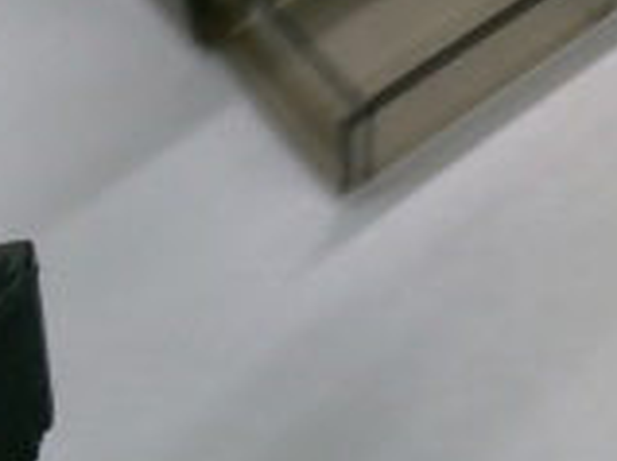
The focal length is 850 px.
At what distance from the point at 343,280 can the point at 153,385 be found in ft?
0.145

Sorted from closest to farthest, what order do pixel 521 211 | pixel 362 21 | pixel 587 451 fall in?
pixel 587 451
pixel 521 211
pixel 362 21

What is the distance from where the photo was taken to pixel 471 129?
0.633 feet

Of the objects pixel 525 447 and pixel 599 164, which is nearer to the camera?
pixel 525 447

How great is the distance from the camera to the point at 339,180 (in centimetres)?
18.1

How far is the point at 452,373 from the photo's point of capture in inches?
6.61

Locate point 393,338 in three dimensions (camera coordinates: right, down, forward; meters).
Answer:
(0.017, 0.022, 0.172)

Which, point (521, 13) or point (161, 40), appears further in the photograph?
point (161, 40)

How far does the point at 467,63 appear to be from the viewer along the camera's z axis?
0.558 feet

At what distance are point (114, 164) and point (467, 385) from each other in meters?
0.093

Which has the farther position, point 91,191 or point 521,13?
point 91,191

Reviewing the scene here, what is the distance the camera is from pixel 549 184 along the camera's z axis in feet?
0.609

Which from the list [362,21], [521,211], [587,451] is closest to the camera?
[587,451]

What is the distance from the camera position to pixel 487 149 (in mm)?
190

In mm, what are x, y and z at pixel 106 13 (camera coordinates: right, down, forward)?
(-51, -55, 214)

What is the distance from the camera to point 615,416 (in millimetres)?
162

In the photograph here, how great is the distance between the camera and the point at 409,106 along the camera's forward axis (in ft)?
0.548

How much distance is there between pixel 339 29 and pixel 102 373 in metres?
0.098

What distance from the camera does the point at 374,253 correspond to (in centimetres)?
18.0

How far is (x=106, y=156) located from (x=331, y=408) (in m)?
0.078

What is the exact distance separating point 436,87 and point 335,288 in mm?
47

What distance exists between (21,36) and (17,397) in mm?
149

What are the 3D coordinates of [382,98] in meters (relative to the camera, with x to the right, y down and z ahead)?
(0.014, -0.025, 0.159)
